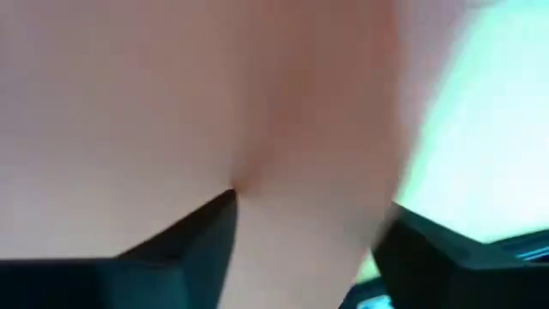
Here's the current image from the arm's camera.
pixel (243,136) z distance from camera (centimetres) = 12.7
pixel (40,143) vs pixel (498,194) nearer = pixel (40,143)
pixel (93,141) observed depth (centimetres) = 11.2
pixel (33,108) range from camera (centimetres) = 9.9
pixel (432,171) vs pixel (21,188) depth delta (centimetres) = 7.4
